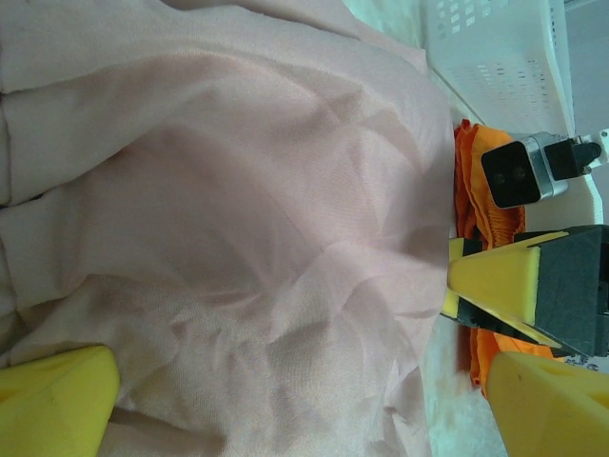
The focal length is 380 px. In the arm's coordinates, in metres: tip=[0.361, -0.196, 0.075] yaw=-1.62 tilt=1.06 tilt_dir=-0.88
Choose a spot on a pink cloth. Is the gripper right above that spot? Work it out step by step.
Pink cloth: pixel (240, 167)
Where the gripper would land: (234, 358)
Offset right in the picture ≈ 0.002 m
Offset up in the picture ≈ 0.059 m
Picture right, in the arm's axes = (cos(yaw), sin(yaw)) = (cos(-1.62), sin(-1.62)) = (-0.049, -0.999)
Picture up, in the arm's axes = (-sin(yaw), cos(yaw)) = (0.999, -0.049)
Move = offset right × picture right + offset up × picture up = 0.002 × (-0.049, -0.999) + 0.059 × (0.999, -0.049) = (0.059, -0.005) m
Target = tip + move = (0.361, -0.196) + (0.059, -0.005) = (0.420, -0.201) m
Length of the move = √(0.059² + (-0.005)²) = 0.059 m
Lined up (within 0.02 m)? 0.059 ≥ 0.02, so no
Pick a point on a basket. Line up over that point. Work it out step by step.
Basket: pixel (500, 51)
Where the gripper would land: (234, 358)
Offset right in the picture ≈ 0.252 m
Offset up in the picture ≈ 0.224 m
Picture right, in the arm's axes = (cos(yaw), sin(yaw)) = (cos(-1.62), sin(-1.62)) = (-0.049, -0.999)
Picture up, in the arm's axes = (-sin(yaw), cos(yaw)) = (0.999, -0.049)
Move = offset right × picture right + offset up × picture up = 0.252 × (-0.049, -0.999) + 0.224 × (0.999, -0.049) = (0.211, -0.263) m
Target = tip + move = (0.361, -0.196) + (0.211, -0.263) = (0.572, -0.459) m
Length of the move = √(0.211² + (-0.263)²) = 0.337 m
Lined up before moving (within 0.02 m)? 0.337 ≥ 0.02, so no
